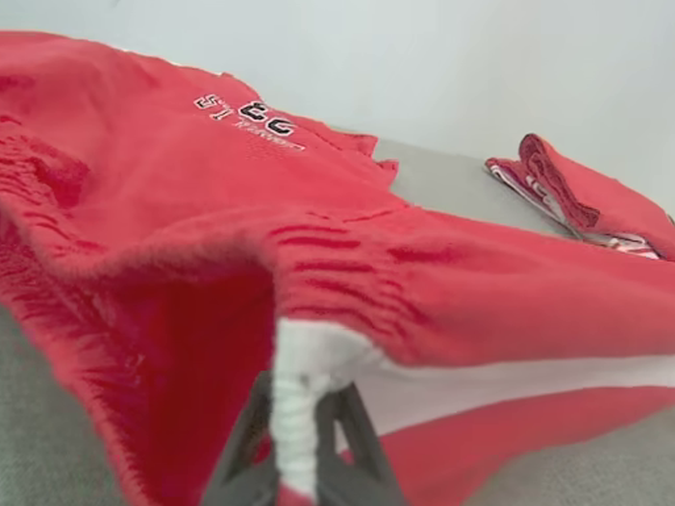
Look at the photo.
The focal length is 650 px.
> Please tell me the depth of point column 90, row 367 as seen from the camera.
15.1 centimetres from the camera.
> Could you figure out which of point column 84, row 157 and point column 98, row 29 is farther away?
I think point column 98, row 29.
> How far does point column 573, row 5 lie from the point of view of this shot?
Close to 77.6 centimetres.
> How far into the scene is point column 125, row 222, counting from the camera?
Maybe 16.3 centimetres.
> What distance is point column 11, row 342 from the camera at?
Maybe 16.2 centimetres.
> How far from the camera would you say point column 541, row 485 is?
Estimated at 23.0 centimetres.
